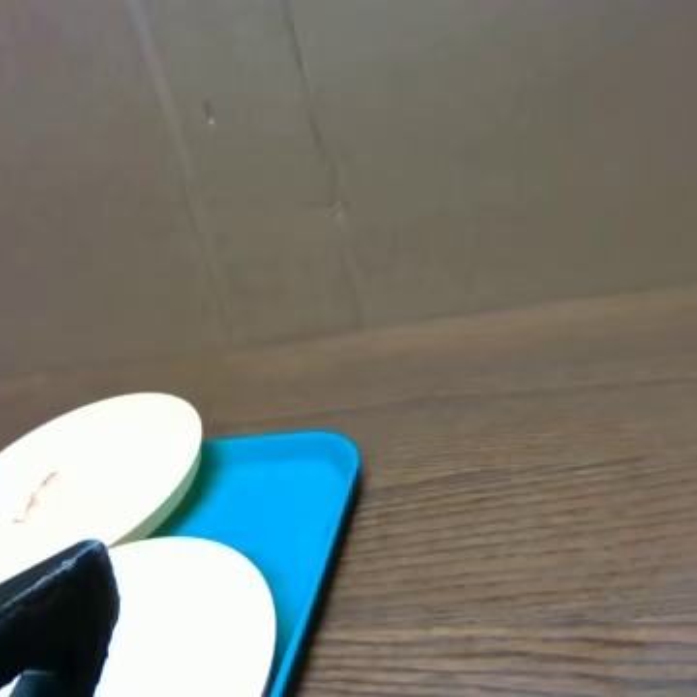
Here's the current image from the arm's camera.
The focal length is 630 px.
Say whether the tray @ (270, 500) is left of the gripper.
yes

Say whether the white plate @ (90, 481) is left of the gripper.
yes

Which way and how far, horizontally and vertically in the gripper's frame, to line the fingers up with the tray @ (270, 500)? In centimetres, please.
The in-plane displacement from the gripper axis to the tray @ (270, 500) amounts to 9.6 centimetres to the left and 19.4 centimetres down.

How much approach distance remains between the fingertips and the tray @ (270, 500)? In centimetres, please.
That'd be 26.3 centimetres.

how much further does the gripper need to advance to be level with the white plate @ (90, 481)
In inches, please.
12.2 inches from the fingertips.

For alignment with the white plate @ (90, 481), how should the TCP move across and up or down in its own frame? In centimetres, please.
It's 24.4 centimetres to the left and 21.5 centimetres down.

